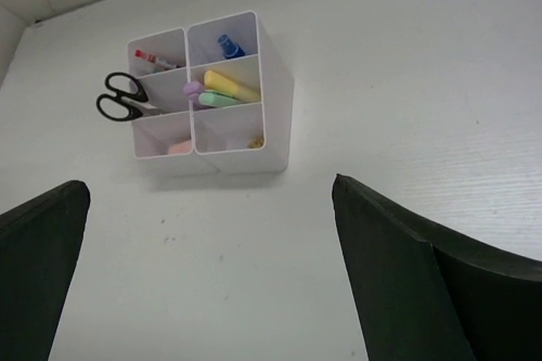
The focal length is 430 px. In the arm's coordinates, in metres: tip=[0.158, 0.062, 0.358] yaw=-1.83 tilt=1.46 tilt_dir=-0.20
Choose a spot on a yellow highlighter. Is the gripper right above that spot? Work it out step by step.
Yellow highlighter: pixel (214, 80)
Spot straight below the gripper: (392, 322)
Offset right in the picture: about -0.131 m
Offset up in the picture: about 0.262 m
Picture right, in the arm's axes = (cos(yaw), sin(yaw)) = (cos(-1.83), sin(-1.83)) = (-0.256, -0.967)
Picture up, in the arm's axes = (-sin(yaw), cos(yaw)) = (0.967, -0.256)
Move = offset right * picture right + offset up * picture up = -0.131 * (-0.256, -0.967) + 0.262 * (0.967, -0.256) = (0.287, 0.060) m
Target = tip + move = (0.158, 0.062) + (0.287, 0.060) = (0.445, 0.122) m
Distance to move = sqrt(0.287^2 + 0.060^2) = 0.293 m
Lined up (within 0.02 m)? 0.293 >= 0.02, so no
